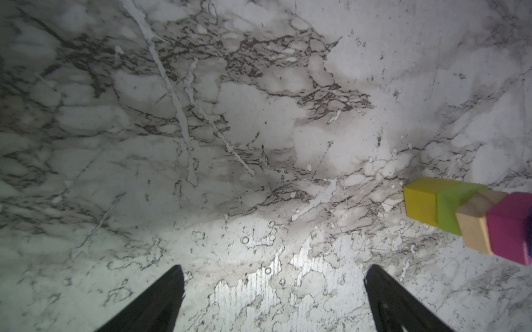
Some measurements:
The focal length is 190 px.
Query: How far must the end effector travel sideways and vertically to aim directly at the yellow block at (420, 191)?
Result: right 128 millimetres / up 1 millimetre
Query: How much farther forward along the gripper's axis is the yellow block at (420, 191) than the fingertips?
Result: roughly 73 millimetres
